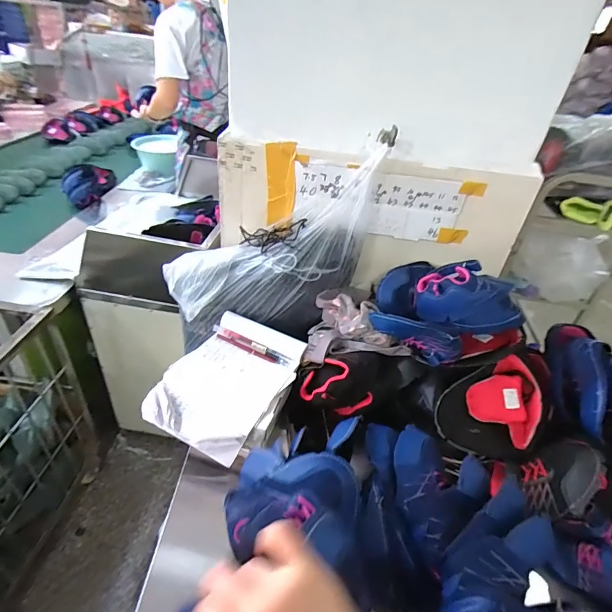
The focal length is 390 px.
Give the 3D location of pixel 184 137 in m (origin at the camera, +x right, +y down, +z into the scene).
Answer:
(-0.504, -0.698, 1.616)

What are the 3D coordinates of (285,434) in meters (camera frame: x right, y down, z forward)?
(-0.040, 0.256, 0.776)

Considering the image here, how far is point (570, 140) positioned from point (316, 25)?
2.207 feet

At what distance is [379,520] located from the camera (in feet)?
1.77

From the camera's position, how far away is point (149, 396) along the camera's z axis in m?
0.67

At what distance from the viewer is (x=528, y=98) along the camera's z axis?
78.6cm

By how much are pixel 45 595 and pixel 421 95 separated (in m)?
1.68

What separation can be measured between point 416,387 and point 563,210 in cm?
70.1

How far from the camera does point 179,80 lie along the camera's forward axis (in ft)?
4.91

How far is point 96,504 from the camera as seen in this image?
136.9 centimetres

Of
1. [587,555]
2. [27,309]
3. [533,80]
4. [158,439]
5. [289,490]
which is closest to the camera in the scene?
[289,490]

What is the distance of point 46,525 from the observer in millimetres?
1124

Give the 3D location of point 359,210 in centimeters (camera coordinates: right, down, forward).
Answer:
(10.7, -19.1, 77.5)

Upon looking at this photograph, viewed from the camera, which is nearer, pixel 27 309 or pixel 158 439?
pixel 27 309

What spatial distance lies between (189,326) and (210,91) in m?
1.12

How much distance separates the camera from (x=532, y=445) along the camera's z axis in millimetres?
712

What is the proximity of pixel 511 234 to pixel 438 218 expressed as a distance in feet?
0.56

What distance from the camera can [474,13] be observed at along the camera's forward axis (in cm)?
76.9

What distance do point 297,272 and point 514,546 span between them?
0.55 m

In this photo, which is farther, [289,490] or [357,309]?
[357,309]

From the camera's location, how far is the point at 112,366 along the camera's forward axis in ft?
4.45

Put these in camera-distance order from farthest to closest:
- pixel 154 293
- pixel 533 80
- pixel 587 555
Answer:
pixel 154 293 > pixel 533 80 > pixel 587 555

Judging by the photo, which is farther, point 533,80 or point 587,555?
point 533,80
